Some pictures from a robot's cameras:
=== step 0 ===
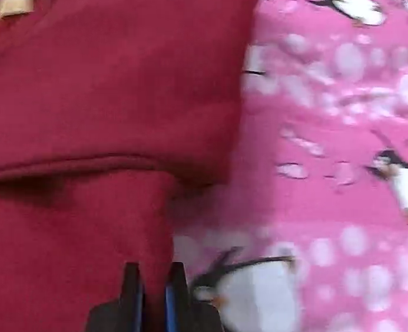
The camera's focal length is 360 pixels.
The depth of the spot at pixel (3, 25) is 28.5 centimetres.
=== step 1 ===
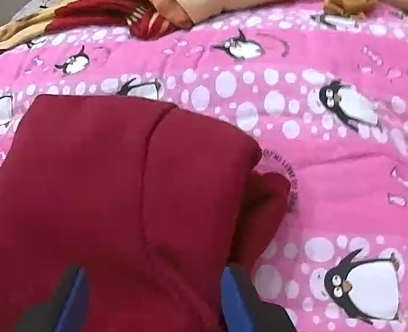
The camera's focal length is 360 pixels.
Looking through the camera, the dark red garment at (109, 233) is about 18.4 centimetres away.
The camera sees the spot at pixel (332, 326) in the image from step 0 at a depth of 14.1 centimetres.
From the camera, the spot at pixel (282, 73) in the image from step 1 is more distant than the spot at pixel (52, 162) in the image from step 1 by 6.9 centimetres.
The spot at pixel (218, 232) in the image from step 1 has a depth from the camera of 18.1 centimetres.
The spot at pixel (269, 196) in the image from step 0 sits 17.0 centimetres from the camera.
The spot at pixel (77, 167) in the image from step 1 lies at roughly 21.4 centimetres from the camera.
